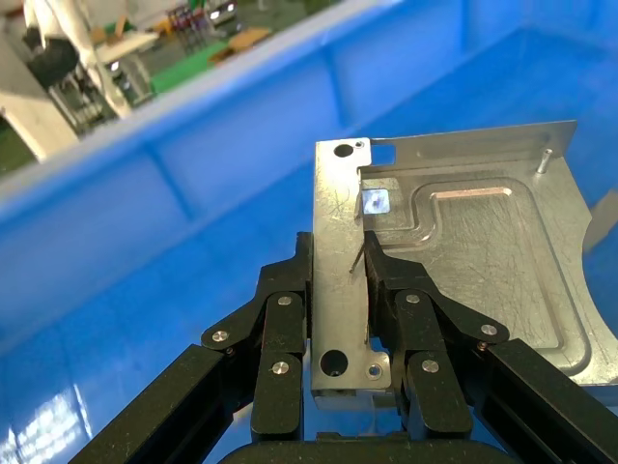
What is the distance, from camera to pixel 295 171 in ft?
1.096

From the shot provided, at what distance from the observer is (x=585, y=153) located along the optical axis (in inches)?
11.47

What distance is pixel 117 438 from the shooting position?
0.256 ft

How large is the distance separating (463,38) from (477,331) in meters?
0.343

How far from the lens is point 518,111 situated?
13.28 inches

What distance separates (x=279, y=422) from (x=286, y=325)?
0.031m

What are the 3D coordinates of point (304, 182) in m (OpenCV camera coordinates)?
(-0.003, -0.038, 0.324)

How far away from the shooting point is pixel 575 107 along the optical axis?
325mm

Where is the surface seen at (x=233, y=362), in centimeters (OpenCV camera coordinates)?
(-1.9, 3.3, 10.5)

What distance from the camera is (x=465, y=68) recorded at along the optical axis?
39.3cm

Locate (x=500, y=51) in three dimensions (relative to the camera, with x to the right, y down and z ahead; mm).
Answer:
(182, -171, 399)

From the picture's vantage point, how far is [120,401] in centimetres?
23.1

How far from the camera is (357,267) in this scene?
0.158 metres

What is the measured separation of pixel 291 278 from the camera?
0.133 m
